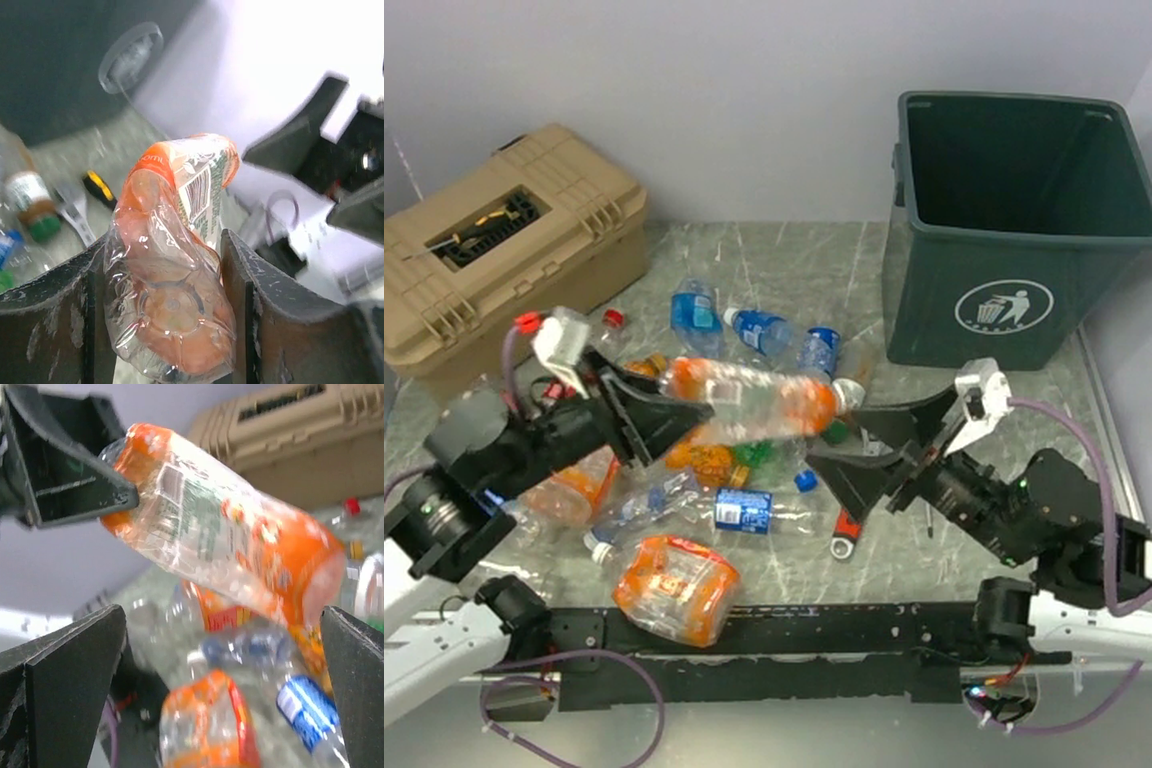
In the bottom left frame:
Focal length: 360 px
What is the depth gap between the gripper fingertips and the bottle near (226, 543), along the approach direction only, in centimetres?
5.9

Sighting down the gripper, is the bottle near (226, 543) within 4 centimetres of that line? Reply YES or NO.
YES.

